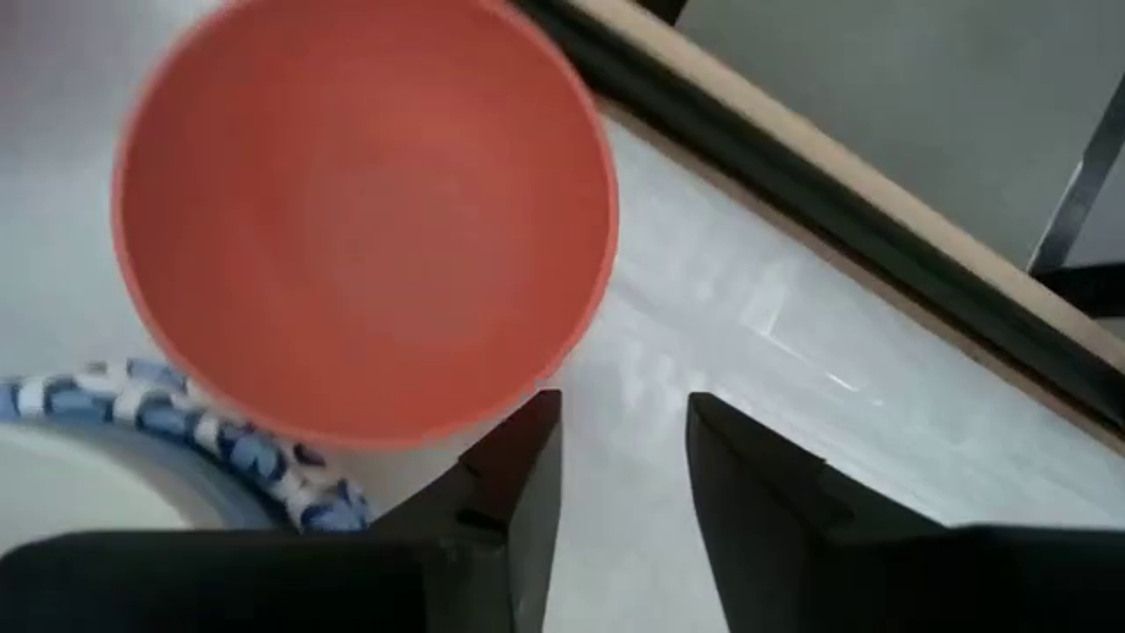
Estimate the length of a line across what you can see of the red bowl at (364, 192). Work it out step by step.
Physical size ≈ 15.2 cm
Opposite edges: (115, 223), (616, 223)
Size in pixels = 616 - 115 = 501 px
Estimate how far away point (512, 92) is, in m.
0.202
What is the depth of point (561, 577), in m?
0.244
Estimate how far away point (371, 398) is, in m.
0.197
